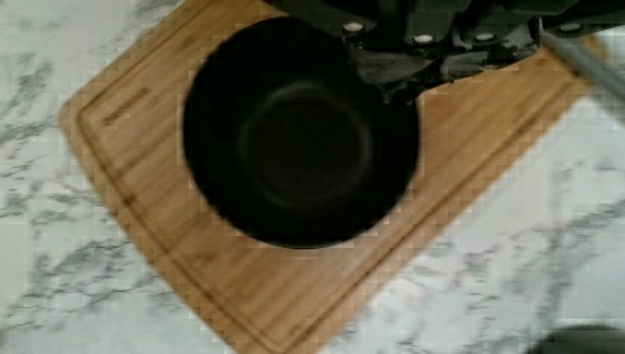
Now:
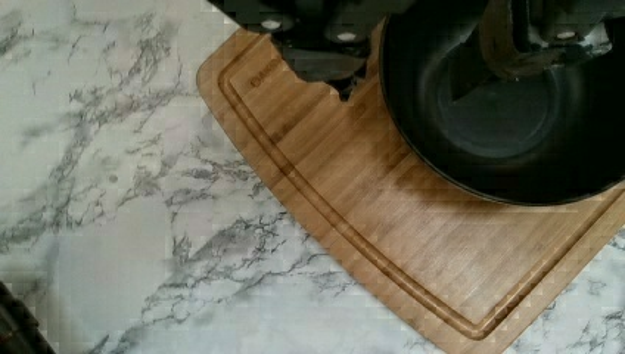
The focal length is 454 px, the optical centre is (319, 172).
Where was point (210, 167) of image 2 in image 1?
[70, 192]
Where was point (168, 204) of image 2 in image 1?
[33, 223]
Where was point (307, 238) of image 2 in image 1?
[147, 261]
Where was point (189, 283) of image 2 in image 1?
[47, 295]
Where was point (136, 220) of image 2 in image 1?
[6, 237]
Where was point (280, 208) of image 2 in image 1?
[125, 234]
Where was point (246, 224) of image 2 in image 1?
[98, 246]
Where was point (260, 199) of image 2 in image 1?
[111, 224]
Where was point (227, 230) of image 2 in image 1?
[81, 250]
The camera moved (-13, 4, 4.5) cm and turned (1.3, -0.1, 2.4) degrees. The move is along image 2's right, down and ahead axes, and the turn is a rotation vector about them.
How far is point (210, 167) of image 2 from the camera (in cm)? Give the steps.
Match in image 1: (70, 192)
Lens distortion: small
Corrected for the turn = (70, 192) rotated by (-1.3, 0.1, -2.4) degrees = (72, 213)
Shift in x = 72 − 210 = -138 px
Pixels from centre = 72 − 319 = -247 px
Depth = (focal length × move right − pixels from centre × move ahead) ÷ shift = (454 × (-13) − (-247) × 4.5) ÷ (-138) = (-5902 − (-1111.5)) ÷ (-138) = -4790.5 ÷ (-138) = 34.7 cm
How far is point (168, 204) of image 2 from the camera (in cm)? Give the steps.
Match in image 1: (33, 223)
Lens distortion: small
Corrected for the turn = (33, 223) rotated by (-1.3, 0.1, -2.4) degrees = (36, 245)
Shift in x = 36 − 168 = -132 px
Pixels from centre = 36 − 319 = -283 px
Depth = (focal length × move right − pixels from centre × move ahead) ÷ shift = (454 × (-13) − (-283) × 4.5) ÷ (-132) = (-5902 − (-1273.5)) ÷ (-132) = -4628.5 ÷ (-132) = 35.1 cm
